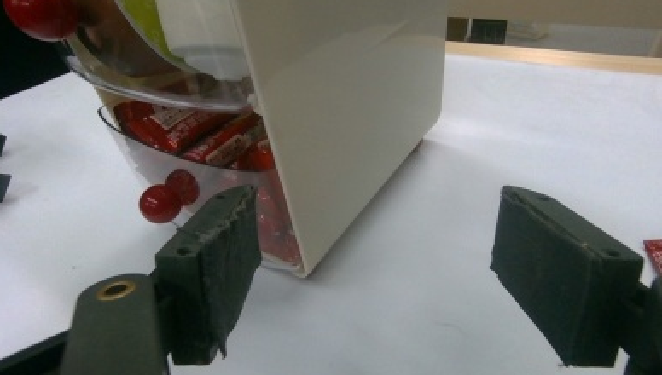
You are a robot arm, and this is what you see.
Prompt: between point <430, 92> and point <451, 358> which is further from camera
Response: Point <430, 92> sits farther back.

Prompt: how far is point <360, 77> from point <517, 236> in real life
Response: Roughly 0.096 metres in a straight line.

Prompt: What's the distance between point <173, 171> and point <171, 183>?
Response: ~0.009 metres

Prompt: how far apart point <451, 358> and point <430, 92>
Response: I'd say 0.152 metres.

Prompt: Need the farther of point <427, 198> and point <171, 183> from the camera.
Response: The more distant is point <427, 198>.

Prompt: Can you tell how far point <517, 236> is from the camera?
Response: Estimated at 0.087 metres.

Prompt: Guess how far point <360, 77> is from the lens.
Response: Close to 0.156 metres.

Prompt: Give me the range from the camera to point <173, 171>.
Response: Close to 0.172 metres.

